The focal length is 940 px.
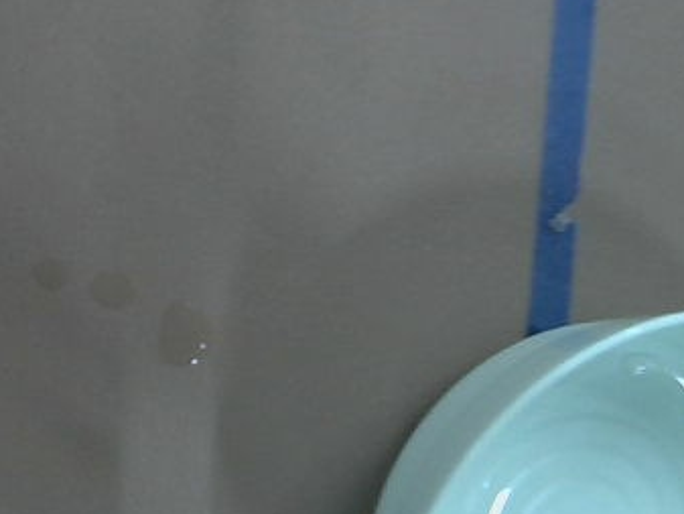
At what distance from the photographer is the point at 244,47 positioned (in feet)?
0.653

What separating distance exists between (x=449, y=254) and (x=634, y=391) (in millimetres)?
55

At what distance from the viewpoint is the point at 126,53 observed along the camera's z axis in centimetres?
19.3

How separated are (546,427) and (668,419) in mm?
31

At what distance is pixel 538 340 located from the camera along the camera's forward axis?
0.696ft

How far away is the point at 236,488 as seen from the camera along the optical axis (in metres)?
0.211

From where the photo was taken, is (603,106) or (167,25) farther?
(603,106)

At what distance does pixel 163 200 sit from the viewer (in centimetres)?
19.9

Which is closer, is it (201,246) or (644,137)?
(201,246)

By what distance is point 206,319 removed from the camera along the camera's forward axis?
0.671ft

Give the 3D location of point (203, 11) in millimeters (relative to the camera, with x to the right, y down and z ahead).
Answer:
(-29, -52, 196)

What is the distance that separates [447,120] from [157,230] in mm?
69

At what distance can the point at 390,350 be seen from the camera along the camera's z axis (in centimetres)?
21.7

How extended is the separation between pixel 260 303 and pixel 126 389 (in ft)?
0.107

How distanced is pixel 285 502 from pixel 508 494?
52mm

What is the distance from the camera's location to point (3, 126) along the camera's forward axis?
18.9 cm

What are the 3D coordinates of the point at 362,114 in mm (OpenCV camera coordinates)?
(4, -32, 208)

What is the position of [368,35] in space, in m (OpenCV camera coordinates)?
(0.006, -0.049, 0.206)

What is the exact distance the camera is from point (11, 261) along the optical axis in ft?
0.633

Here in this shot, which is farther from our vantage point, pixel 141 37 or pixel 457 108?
pixel 457 108

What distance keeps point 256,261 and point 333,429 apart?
0.139ft
